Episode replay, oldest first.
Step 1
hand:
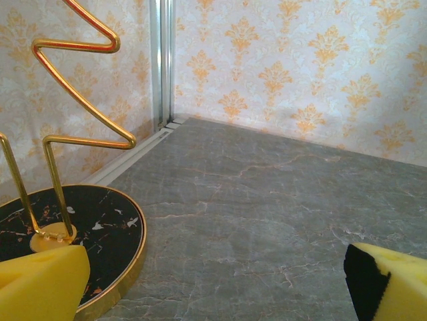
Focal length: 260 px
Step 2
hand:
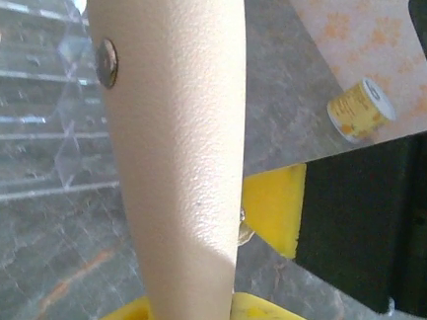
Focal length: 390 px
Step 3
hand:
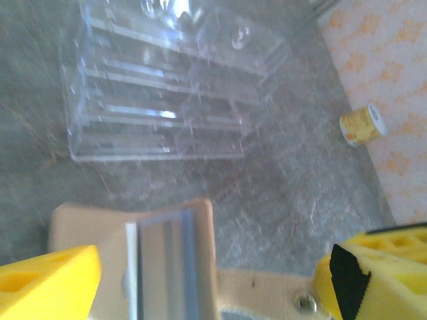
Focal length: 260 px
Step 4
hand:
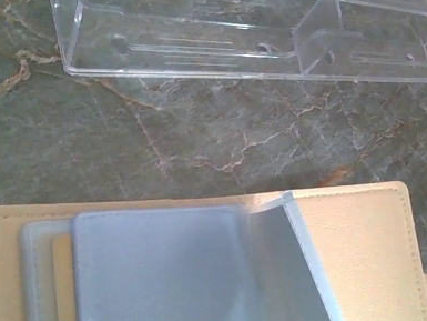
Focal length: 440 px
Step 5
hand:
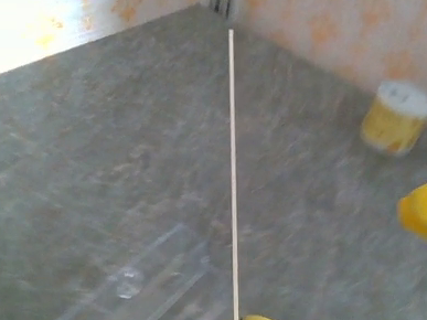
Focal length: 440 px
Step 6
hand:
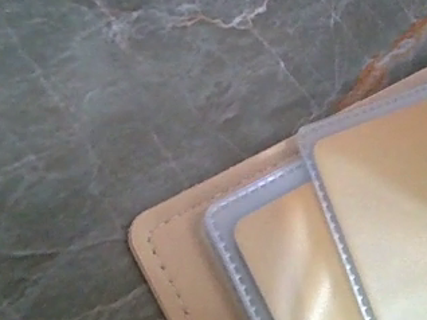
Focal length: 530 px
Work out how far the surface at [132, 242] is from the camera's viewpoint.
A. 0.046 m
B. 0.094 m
B
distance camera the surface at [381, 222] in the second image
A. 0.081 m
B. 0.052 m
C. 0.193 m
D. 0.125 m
D
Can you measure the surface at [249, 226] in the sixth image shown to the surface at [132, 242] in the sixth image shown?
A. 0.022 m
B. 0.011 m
A
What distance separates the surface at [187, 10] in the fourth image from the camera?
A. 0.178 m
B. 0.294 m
A
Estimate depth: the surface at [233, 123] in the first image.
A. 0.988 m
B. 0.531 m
B
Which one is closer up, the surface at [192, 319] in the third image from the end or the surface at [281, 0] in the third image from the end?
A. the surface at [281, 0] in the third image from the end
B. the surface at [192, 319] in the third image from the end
B
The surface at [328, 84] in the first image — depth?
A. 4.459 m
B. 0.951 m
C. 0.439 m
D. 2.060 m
C
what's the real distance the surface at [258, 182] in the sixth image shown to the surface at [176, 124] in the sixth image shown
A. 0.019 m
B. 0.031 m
A
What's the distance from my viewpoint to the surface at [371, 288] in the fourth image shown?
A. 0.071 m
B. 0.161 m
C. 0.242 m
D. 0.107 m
B
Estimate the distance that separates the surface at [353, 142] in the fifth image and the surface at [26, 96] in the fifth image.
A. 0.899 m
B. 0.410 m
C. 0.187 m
B
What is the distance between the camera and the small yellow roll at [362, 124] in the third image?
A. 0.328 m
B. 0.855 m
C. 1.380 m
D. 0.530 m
D
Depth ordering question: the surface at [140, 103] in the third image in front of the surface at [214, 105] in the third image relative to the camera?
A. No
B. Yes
B
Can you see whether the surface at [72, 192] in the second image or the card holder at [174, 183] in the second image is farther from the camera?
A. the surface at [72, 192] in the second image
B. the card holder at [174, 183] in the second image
A
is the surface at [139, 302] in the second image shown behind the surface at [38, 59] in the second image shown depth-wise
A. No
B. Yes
A
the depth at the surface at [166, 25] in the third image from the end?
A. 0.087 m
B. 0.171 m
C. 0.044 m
B
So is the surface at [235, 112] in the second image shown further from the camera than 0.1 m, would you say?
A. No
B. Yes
A
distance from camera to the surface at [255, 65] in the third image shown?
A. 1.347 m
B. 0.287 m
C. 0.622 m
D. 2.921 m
B
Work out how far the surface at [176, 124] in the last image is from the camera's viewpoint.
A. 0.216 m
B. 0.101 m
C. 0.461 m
B
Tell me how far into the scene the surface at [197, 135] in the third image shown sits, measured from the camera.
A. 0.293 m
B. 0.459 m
A
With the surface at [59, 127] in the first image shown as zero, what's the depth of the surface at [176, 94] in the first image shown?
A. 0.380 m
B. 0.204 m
B
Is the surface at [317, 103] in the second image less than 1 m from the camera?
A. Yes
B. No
A
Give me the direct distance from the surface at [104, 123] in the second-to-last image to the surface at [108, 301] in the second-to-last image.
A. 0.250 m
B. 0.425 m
A
